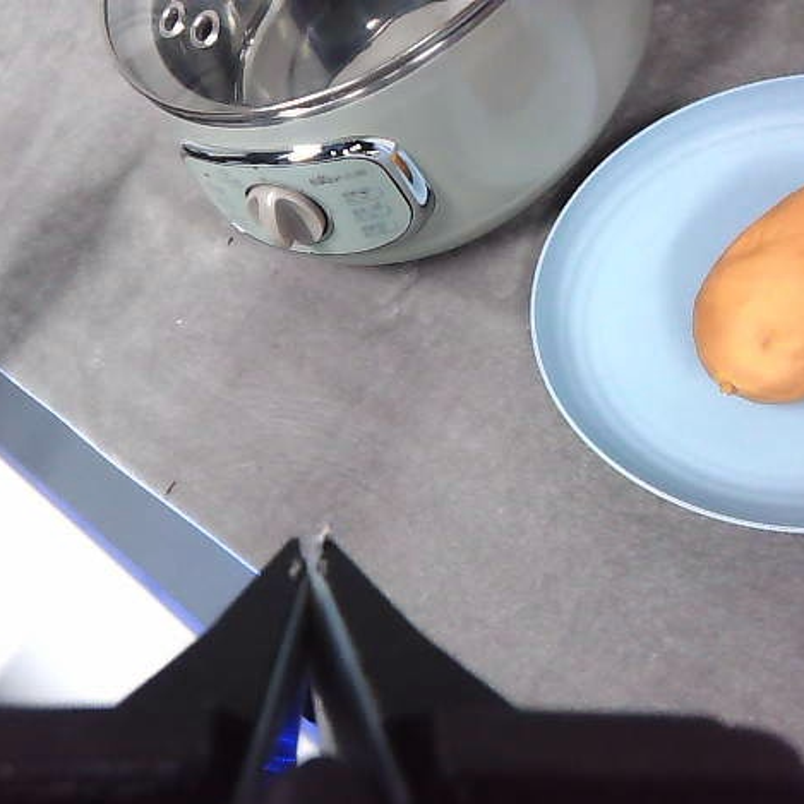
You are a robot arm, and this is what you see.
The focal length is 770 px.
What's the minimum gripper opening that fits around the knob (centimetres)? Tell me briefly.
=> Looks like 3.8cm.
